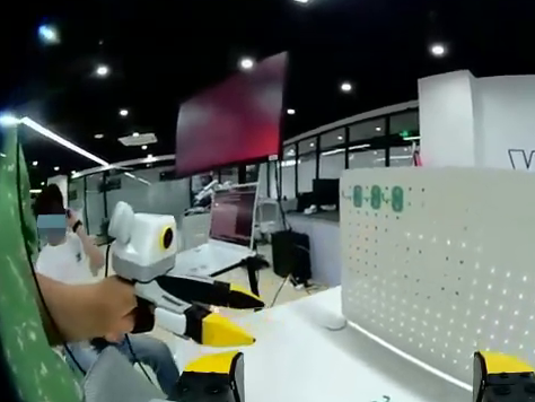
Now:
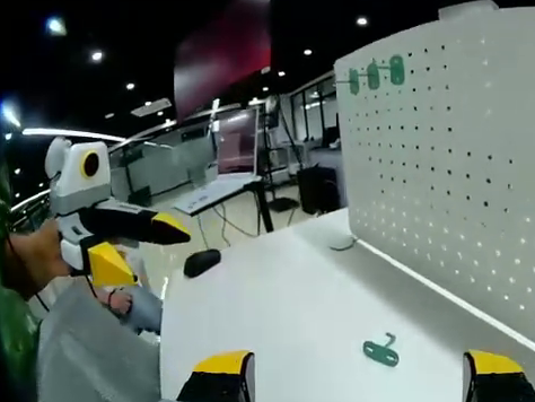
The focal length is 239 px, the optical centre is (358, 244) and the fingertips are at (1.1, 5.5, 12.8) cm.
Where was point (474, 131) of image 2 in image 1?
[459, 249]
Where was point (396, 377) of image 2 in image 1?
out of view
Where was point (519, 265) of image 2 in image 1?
[493, 339]
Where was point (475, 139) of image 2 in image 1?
[459, 254]
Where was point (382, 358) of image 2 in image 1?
out of view
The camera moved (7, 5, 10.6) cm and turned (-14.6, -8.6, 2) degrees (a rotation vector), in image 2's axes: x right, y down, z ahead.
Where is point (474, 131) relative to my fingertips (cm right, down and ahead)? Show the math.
Same point in image 1: (459, 249)
Lens distortion: too large to triangulate
Estimated depth: about 20.8 cm
Right of the camera: about 12.2 cm
Down from the camera: about -11.8 cm
Offset = (right, down, depth) - fingertips = (12.2, -11.8, 20.8) - (1.1, 5.5, 12.8) = (11.1, -17.3, 8.0) cm
Would the fingertips close on that exact spot? no
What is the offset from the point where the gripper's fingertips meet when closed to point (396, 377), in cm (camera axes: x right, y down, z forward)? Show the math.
Same point in image 1: out of view, so can't triangulate
Estimated depth: about 22.3 cm
Right of the camera: about 4.1 cm
Down from the camera: about 14.1 cm
Offset = (right, down, depth) - fingertips = (4.1, 14.1, 22.3) - (1.1, 5.5, 12.8) = (3.0, 8.6, 9.5) cm
Would the fingertips close on that exact spot? no
